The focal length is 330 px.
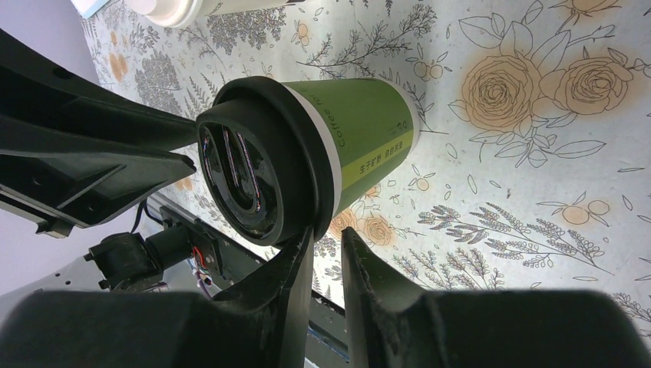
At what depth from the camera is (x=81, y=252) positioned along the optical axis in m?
0.733

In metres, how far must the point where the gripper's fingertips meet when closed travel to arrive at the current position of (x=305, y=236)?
0.023

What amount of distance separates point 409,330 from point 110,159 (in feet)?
0.610

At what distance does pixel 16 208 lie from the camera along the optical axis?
18.1 cm

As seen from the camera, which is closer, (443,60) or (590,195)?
(590,195)

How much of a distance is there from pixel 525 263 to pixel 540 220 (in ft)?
0.104

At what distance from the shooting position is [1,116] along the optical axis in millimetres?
157

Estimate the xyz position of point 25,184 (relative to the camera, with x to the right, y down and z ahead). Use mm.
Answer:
(-160, -2, 174)

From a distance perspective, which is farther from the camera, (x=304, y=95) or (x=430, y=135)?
(x=430, y=135)

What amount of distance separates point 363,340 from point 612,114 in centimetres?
16.3

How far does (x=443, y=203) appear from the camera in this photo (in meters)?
0.229

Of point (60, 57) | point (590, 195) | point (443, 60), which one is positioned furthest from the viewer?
point (60, 57)

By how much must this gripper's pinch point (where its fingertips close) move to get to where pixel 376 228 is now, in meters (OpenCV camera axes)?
(0.041, 0.016, 0.131)

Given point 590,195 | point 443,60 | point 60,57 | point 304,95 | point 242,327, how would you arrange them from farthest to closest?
point 60,57, point 443,60, point 590,195, point 304,95, point 242,327

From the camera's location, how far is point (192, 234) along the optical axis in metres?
0.565

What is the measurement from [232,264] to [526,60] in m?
0.462

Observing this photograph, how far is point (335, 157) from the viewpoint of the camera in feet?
0.475

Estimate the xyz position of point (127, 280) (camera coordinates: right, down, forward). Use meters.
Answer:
(-0.295, 0.136, 0.481)

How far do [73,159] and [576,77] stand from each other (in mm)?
258

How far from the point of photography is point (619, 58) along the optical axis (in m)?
0.144

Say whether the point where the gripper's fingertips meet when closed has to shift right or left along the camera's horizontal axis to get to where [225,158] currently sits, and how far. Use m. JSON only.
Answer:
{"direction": "left", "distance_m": 0.049}

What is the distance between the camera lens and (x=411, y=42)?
0.204 m

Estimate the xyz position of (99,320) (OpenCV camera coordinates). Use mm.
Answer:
(-22, 13, 32)

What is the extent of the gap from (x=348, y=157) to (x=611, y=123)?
125mm

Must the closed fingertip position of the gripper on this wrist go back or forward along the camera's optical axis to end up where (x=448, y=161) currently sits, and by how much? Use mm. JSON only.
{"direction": "forward", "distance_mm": 66}

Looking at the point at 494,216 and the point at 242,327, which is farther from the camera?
the point at 494,216

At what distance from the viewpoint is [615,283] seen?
6.91 inches
